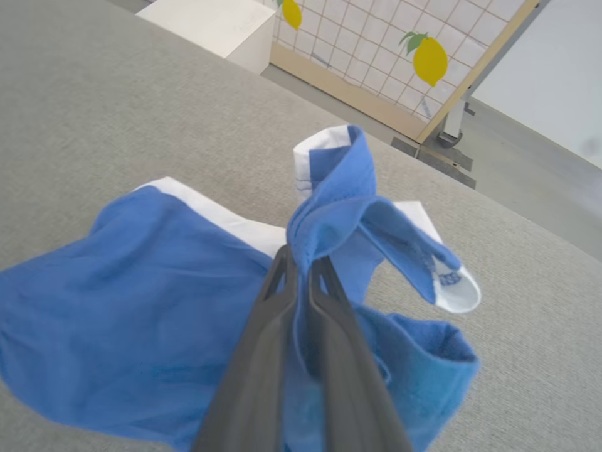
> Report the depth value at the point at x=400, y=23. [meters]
0.631
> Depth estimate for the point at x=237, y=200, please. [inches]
9.5
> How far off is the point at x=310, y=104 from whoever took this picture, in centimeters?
33.6
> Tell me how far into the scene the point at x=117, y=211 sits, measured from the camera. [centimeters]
16.6
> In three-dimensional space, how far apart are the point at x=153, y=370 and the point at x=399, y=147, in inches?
31.1
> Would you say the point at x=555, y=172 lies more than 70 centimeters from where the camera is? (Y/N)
Y
